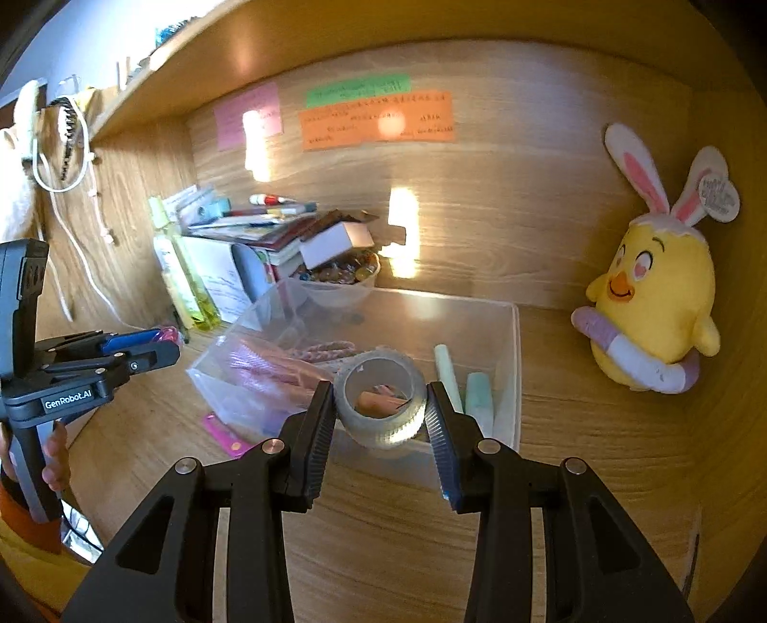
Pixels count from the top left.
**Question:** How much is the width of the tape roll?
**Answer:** Around 1.4 inches.

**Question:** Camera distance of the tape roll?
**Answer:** Around 4.7 inches.

